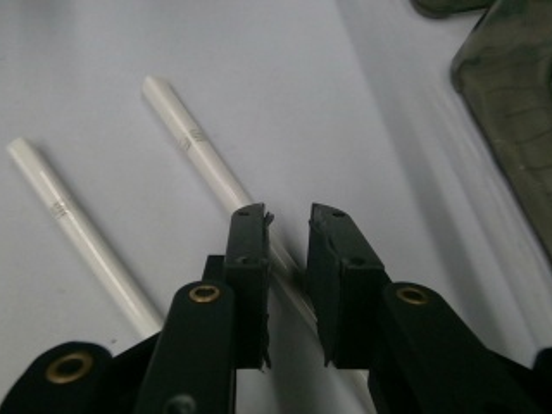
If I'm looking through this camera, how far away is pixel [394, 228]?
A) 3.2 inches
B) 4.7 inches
B) 4.7 inches
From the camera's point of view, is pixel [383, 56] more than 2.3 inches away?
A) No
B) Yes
B) Yes
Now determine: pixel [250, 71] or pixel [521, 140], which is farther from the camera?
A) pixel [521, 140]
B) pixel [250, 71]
B) pixel [250, 71]
